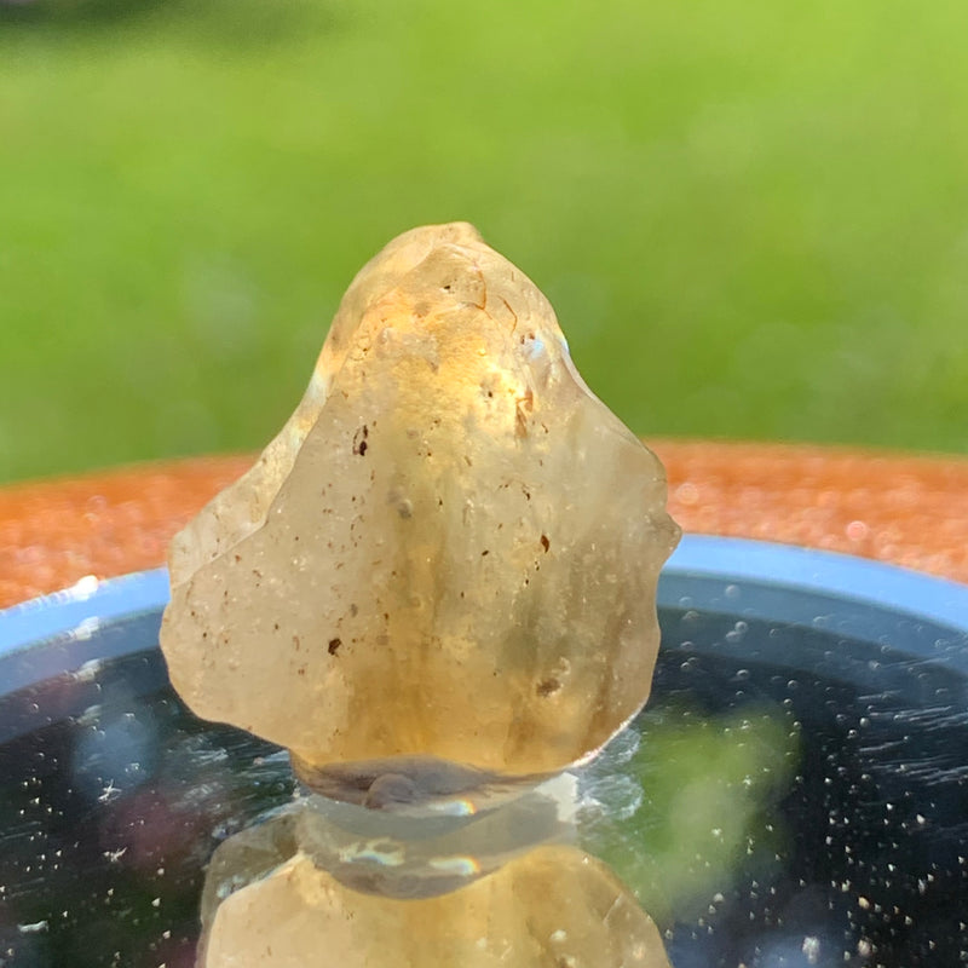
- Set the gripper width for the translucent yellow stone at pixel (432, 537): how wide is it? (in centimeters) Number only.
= 2.0
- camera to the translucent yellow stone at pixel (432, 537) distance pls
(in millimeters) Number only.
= 78
